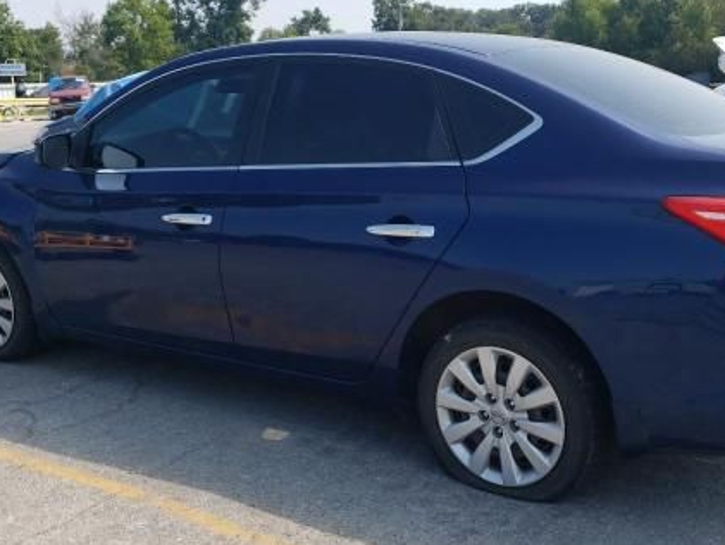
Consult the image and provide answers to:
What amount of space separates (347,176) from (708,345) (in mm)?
1532

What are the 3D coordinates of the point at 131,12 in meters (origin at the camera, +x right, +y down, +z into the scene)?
(-16.68, -18.82, 66.69)

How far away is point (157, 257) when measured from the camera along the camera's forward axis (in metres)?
4.19

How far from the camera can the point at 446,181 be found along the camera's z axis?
3.31 meters

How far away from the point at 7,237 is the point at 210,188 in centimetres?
154

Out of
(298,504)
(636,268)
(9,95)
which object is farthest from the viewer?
(9,95)

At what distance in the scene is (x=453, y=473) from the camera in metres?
3.48

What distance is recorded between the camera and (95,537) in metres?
3.23

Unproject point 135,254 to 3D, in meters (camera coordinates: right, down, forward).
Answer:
(-1.05, -0.08, 4.28)

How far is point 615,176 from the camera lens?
297 centimetres

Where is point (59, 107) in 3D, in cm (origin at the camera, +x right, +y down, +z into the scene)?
(-1103, -602, 3383)

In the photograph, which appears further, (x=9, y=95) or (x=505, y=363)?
(x=9, y=95)

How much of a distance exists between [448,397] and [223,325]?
1156mm

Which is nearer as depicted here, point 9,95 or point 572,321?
point 572,321

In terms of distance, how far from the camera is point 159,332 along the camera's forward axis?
4.31m

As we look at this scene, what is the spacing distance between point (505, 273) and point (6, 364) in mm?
3229

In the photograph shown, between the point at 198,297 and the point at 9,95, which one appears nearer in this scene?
the point at 198,297

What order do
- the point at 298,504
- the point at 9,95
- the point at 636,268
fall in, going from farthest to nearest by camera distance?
the point at 9,95 → the point at 298,504 → the point at 636,268

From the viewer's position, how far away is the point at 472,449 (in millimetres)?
3422

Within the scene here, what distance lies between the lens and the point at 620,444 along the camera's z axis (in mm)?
3065

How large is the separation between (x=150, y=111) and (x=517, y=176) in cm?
205

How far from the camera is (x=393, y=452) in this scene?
3.82 m

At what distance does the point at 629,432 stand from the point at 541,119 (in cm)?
113
